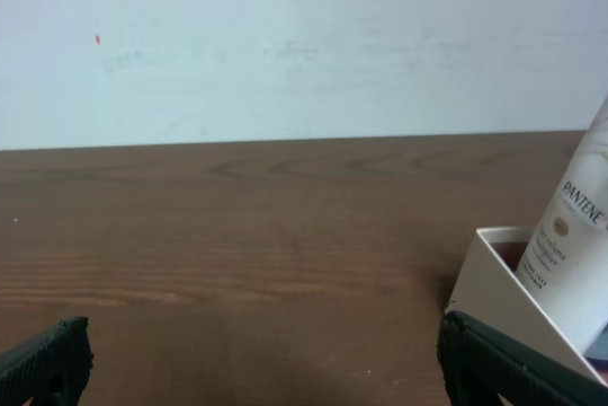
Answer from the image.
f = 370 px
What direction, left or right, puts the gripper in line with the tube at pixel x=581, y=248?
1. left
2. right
2
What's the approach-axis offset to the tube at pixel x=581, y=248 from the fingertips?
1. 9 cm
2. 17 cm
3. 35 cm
1
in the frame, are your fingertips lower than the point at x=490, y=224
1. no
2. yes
2
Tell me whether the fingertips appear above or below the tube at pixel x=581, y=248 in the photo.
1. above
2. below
2
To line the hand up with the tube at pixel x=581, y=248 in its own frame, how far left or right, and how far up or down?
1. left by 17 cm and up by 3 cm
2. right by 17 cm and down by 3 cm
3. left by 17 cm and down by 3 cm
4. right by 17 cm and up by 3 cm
2
